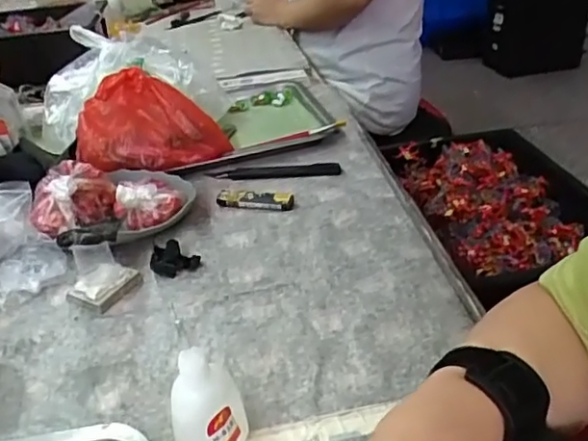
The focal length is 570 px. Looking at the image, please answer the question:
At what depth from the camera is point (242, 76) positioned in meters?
0.915

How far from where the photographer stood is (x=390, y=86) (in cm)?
115.1

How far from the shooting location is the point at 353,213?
54.7 cm

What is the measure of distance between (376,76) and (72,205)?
76.4cm

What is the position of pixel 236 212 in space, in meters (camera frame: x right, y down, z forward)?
(-0.058, -0.008, 0.573)

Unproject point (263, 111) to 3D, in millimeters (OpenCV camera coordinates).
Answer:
(-42, -149, 777)

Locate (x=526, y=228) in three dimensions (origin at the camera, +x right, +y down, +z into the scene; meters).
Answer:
(0.365, 0.013, 0.896)

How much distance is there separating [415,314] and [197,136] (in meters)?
0.324

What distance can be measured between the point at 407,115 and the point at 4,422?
1.030 metres

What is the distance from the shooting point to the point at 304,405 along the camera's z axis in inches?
14.47

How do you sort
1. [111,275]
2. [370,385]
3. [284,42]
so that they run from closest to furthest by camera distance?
[370,385] < [111,275] < [284,42]

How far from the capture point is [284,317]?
0.440 meters

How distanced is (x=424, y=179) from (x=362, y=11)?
0.351 m

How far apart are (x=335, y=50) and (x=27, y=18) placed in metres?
0.608

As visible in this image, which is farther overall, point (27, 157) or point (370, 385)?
point (27, 157)

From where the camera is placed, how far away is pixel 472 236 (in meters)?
0.865

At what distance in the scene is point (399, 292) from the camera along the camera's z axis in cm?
44.8

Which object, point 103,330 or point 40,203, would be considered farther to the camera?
point 40,203

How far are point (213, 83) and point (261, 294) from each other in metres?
0.385

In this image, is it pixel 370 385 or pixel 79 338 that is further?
pixel 79 338

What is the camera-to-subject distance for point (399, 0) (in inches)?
43.31

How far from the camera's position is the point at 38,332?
1.472ft

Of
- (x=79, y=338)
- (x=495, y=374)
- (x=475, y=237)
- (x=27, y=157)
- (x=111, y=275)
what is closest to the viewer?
(x=495, y=374)
